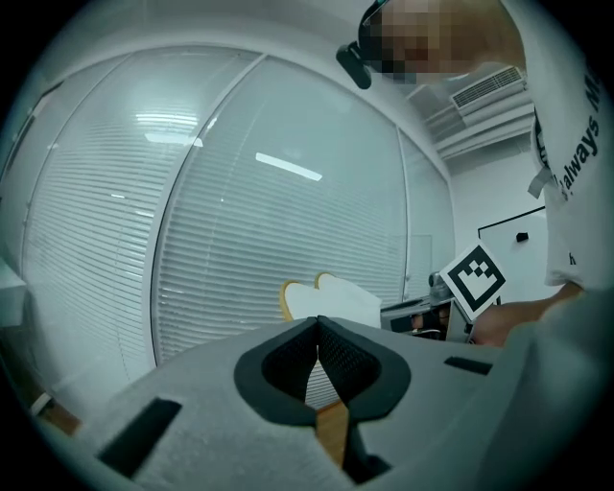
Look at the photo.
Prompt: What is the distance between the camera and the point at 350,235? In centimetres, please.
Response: Roughly 58 cm from the viewpoint.

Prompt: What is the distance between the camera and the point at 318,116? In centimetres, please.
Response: Roughly 57 cm from the viewpoint.

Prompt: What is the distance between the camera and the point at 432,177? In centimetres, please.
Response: Roughly 107 cm from the viewpoint.

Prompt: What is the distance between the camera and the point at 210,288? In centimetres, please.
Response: Roughly 36 cm from the viewpoint.

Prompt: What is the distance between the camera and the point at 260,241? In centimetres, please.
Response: Roughly 44 cm from the viewpoint.

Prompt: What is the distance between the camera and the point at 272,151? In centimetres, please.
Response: Roughly 47 cm from the viewpoint.

